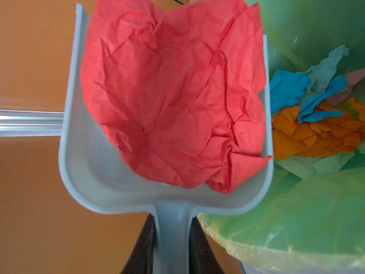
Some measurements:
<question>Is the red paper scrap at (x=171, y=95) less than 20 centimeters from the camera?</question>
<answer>yes</answer>
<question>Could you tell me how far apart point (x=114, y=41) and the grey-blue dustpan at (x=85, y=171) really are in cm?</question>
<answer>About 7.3 centimeters.</answer>
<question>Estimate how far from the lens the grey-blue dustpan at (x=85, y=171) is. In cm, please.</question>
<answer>Close to 9.2 centimeters.</answer>
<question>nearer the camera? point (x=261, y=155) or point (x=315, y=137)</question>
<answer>Closer: point (x=261, y=155)</answer>
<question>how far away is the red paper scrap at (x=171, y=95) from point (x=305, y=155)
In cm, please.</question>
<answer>Around 25.8 centimeters.</answer>
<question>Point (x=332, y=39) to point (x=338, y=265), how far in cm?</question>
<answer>26.0 centimeters</answer>
